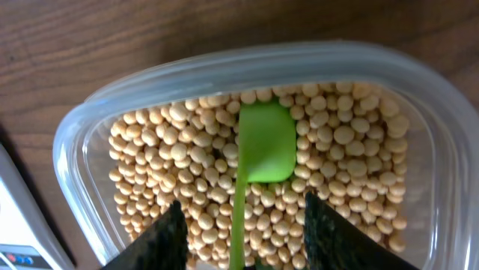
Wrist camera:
How far would my fingertips travel in a straight line to get to the white scale at pixel (32, 251) (millimeters)?
272 mm.
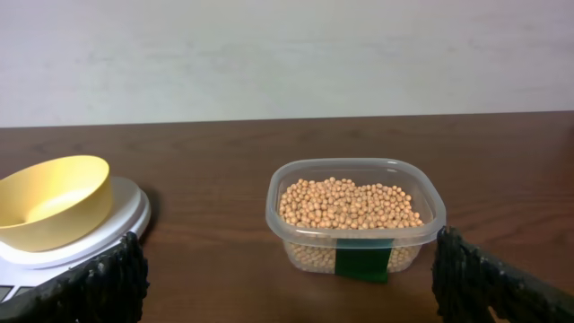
How far would my fingertips travel in a straight line to get to the pale-yellow bowl at pixel (56, 198) (millimeters)?
356 mm.
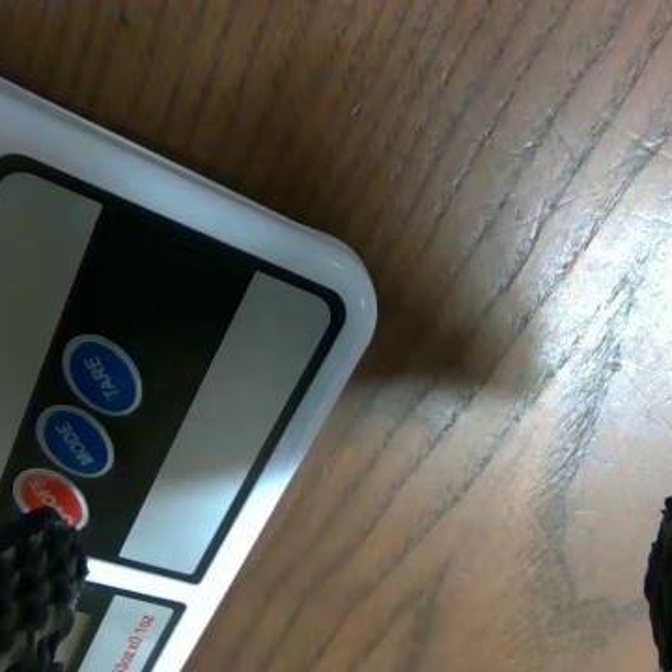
How far would my fingertips travel in a straight line to get to the white scale at pixel (70, 335) (millimeters)?
57 mm.
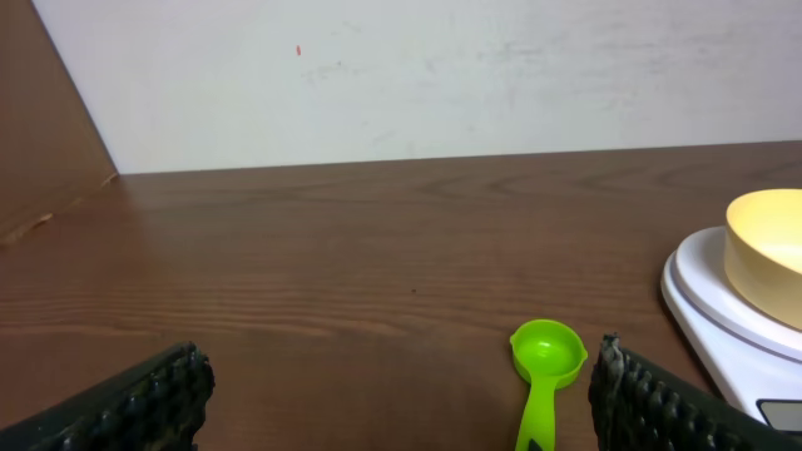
How far would my fingertips travel in a straight line to get to the pale-yellow bowl at pixel (765, 213) (millimeters)?
335 mm.
